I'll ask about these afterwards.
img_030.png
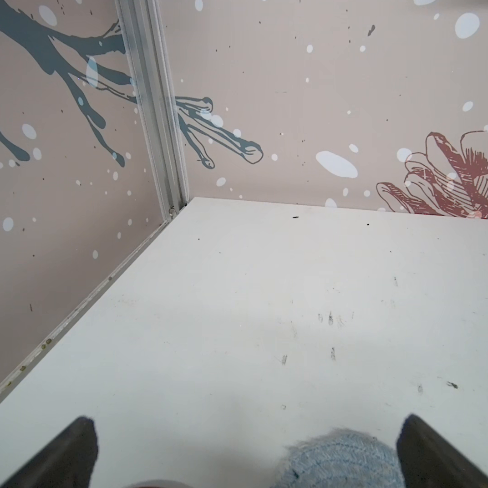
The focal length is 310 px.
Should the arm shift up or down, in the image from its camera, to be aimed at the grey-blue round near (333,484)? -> Head down to aim at the grey-blue round near (333,484).
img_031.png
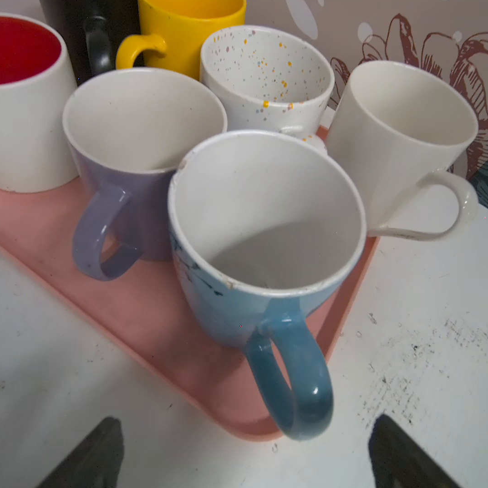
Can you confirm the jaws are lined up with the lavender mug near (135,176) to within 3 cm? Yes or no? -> No
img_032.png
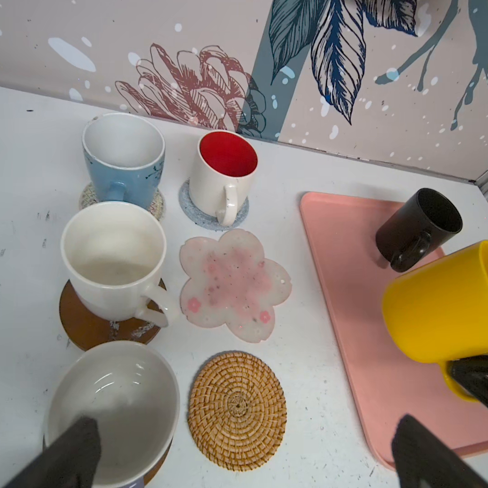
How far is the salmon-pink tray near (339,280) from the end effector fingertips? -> Around 39.1 cm to the salmon-pink tray near (339,280).
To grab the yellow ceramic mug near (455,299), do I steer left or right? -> Right, no doubt.
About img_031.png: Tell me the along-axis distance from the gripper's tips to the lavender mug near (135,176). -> 8.6 cm in the pointing direction.
